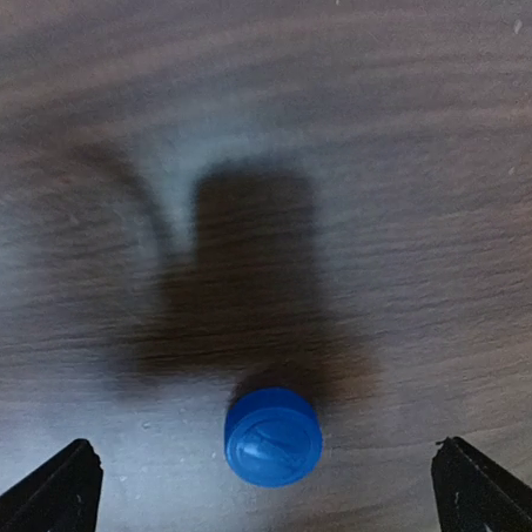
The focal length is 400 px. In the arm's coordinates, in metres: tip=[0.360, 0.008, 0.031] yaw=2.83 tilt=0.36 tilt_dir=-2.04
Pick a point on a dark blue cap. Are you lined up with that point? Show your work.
Dark blue cap: pixel (273, 432)
Going straight down, the gripper lands at: (266, 456)
Offset right in the picture: about 0.002 m
Offset up in the picture: about 0.007 m
Picture right, in the arm's axes = (cos(yaw), sin(yaw)) = (cos(2.83), sin(2.83)) = (-0.952, 0.307)
Picture up, in the arm's axes = (-sin(yaw), cos(yaw)) = (-0.307, -0.952)
Move = offset right * picture right + offset up * picture up = 0.002 * (-0.952, 0.307) + 0.007 * (-0.307, -0.952) = (-0.004, -0.006) m
New position = tip + move = (0.360, 0.008) + (-0.004, -0.006) = (0.356, 0.002) m
Distance to move = sqrt((-0.004)^2 + (-0.006)^2) = 0.007 m
Lined up (within 0.02 m)? 0.007 < 0.02, so yes
